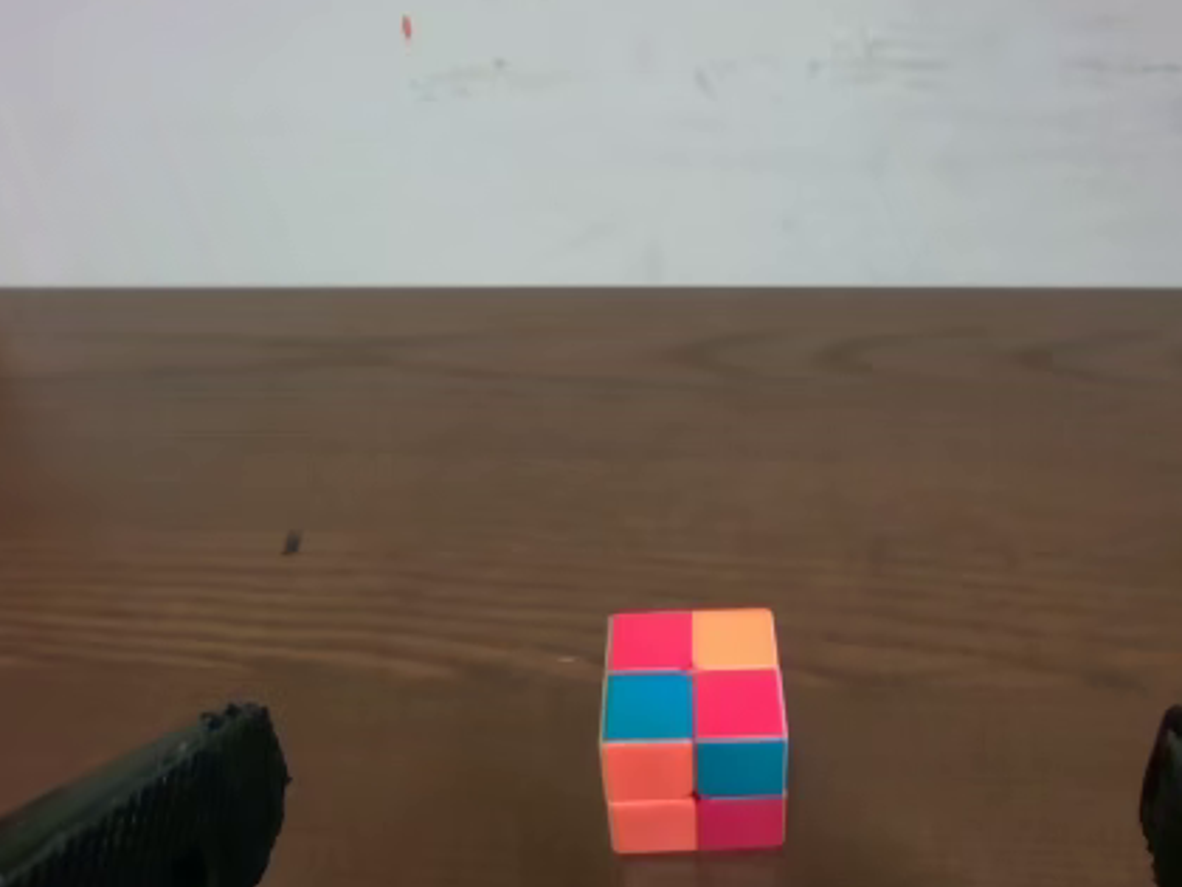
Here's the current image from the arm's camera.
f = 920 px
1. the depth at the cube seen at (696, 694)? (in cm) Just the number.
25.1
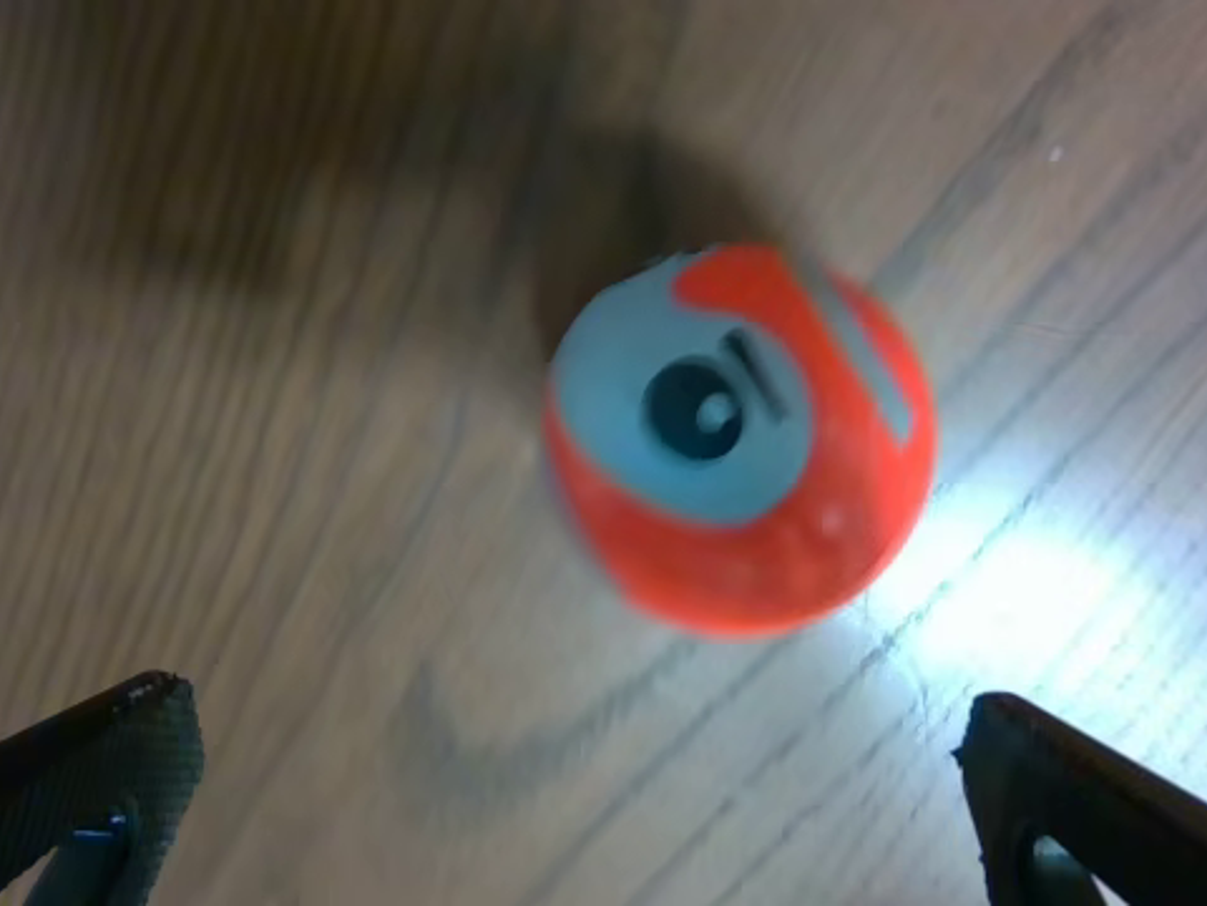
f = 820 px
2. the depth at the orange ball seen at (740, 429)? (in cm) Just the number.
9.9
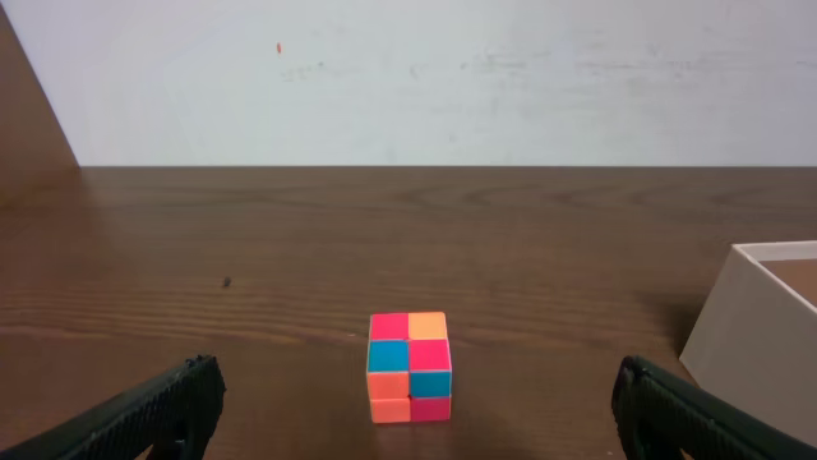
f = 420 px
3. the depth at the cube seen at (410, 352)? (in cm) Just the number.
25.0
